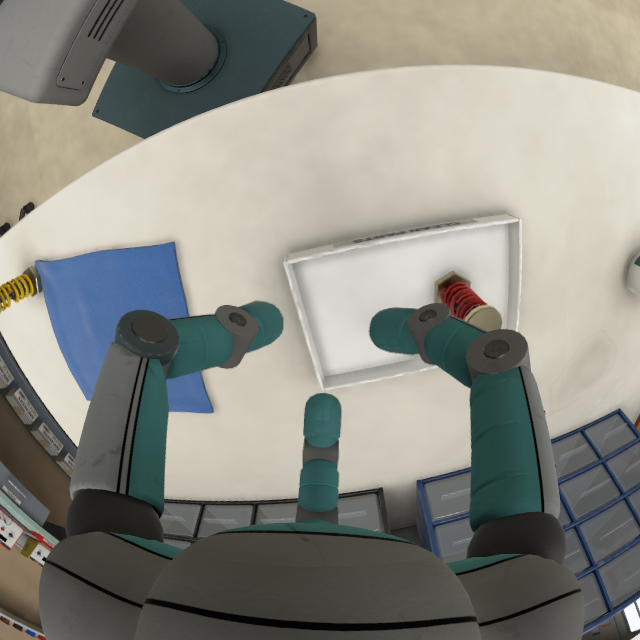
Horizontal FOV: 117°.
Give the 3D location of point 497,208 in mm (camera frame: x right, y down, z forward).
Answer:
(154, -97, 231)

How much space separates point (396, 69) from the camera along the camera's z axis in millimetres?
182

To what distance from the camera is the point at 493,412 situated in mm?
72

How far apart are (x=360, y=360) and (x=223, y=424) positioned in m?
0.184

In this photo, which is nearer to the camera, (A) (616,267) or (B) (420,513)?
(A) (616,267)

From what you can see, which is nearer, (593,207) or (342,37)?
(593,207)

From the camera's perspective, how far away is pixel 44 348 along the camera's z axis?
12.07 inches

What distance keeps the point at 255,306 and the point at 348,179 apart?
5.59 inches

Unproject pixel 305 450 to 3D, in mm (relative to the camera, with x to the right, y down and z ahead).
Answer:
(-8, 72, 163)

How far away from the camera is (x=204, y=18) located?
50.1cm

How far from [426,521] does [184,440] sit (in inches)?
13.35

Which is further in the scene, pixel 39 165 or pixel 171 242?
pixel 39 165

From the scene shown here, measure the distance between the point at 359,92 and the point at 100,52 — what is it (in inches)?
9.58

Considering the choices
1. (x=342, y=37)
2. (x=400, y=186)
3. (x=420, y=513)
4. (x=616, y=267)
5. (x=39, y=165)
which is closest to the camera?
(x=400, y=186)

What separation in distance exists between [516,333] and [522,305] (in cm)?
23.3

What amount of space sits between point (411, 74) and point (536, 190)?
0.149 metres

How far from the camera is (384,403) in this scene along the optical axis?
33.1 centimetres

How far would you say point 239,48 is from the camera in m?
0.555

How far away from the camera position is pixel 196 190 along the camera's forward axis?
22.9 centimetres

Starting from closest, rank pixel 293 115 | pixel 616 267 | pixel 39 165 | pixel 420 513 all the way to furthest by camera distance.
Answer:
1. pixel 293 115
2. pixel 616 267
3. pixel 420 513
4. pixel 39 165

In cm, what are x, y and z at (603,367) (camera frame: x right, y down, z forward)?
(40.3, 6.8, 31.6)

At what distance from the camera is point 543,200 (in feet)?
0.735

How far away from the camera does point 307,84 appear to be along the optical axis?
0.190 m
